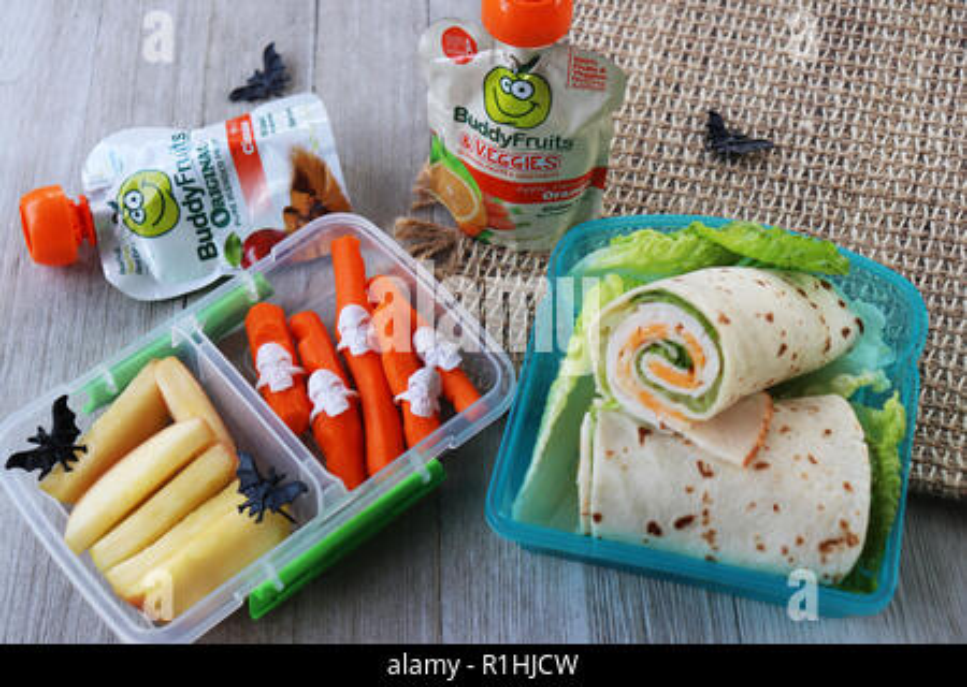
Prompt: Estimate the distance from the camera to the plastic lunch container near (667,563). I need it in mm. Reply in plain English.
Response: 526 millimeters.

Prompt: I'm about to grab the plastic lunch container near (667,563). How wide is it? I need it in mm. Reply in plain English.
Response: 153 millimeters or so.

Prompt: how wide would u say the rolled tortilla wrap near (735,499) is
I need it in mm. Reply in plain English.
Response: I'd estimate 58 millimeters.

Prompt: What's the as-the-crow-flies distance from the wrap with orange filling near (716,351) to the orange pouch cap near (54,226)? I need it in mm. Reply in plain English.
Response: 283 millimeters or so.

